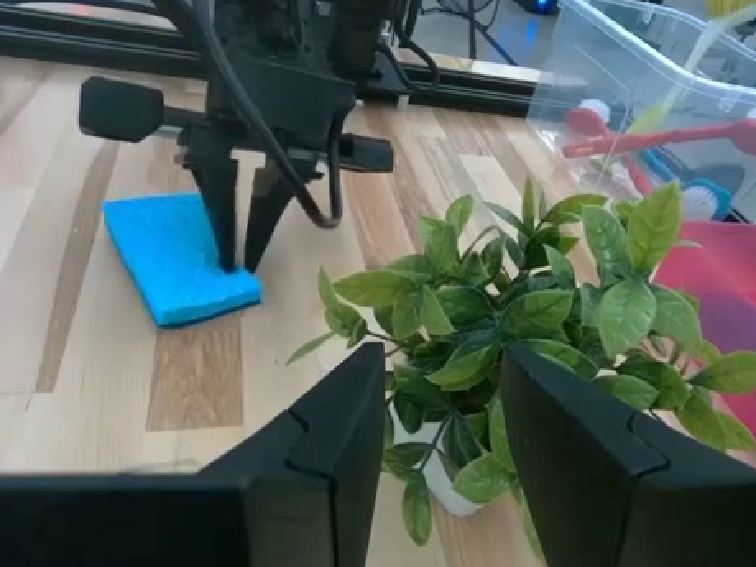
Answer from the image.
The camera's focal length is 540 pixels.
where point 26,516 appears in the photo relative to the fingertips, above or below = below
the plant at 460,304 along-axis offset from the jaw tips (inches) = 2.9
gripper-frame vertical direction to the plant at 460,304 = down
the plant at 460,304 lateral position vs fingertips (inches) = 0.5 to the right
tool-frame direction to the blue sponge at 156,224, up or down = down
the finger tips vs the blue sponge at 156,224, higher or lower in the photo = lower
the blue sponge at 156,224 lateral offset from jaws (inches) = 6.7 to the left
